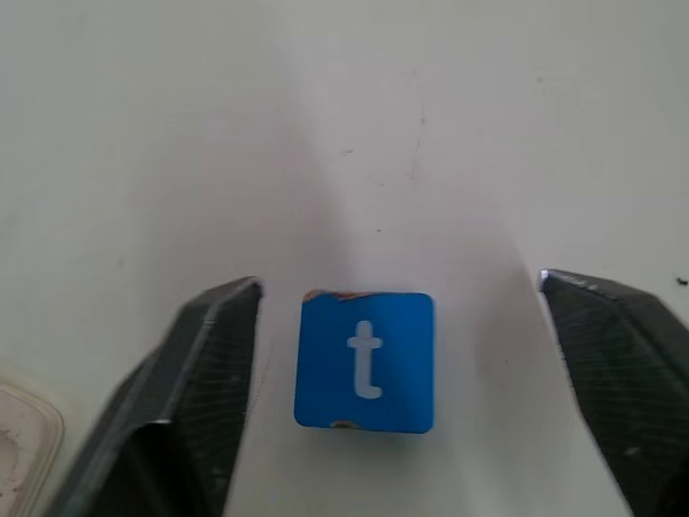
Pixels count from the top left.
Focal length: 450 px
[request] How far does the camera sit from the tabletop @ column 438, row 126?
A) 10.3 inches B) 5.0 inches C) 21.2 inches
[reply] B
[request] How far from the camera would you say the spot at pixel column 37, row 467 is?
A) 6.9 inches B) 2.8 inches C) 4.4 inches D) 1.8 inches
[reply] C
[request] Okay, the spot at pixel column 438, row 374 versus the spot at pixel column 596, row 297: which one's closer to the camera?
A) the spot at pixel column 438, row 374 B) the spot at pixel column 596, row 297
[reply] B
[request] please estimate depth for the spot at pixel column 346, row 514
A) 5.8 inches B) 3.9 inches C) 2.6 inches D) 8.6 inches
[reply] B
[request] Give me the depth of the spot at pixel column 434, row 460.
A) 7.4 inches B) 4.0 inches C) 25.5 inches D) 13.7 inches
[reply] B
[request] The spot at pixel column 438, row 374 to the tabletop @ column 438, row 126, how far?
A) 1.7 inches B) 2.7 inches
[reply] B
[request] How much is the distance from the spot at pixel column 424, row 283 to the spot at pixel column 596, row 297?
A) 1.7 inches B) 1.0 inches C) 2.9 inches D) 0.6 inches
[reply] A
[request] What is the Euclidean distance between the spot at pixel column 499, row 277 and the spot at pixel column 346, row 514?
A) 4.7 inches B) 2.6 inches
[reply] B
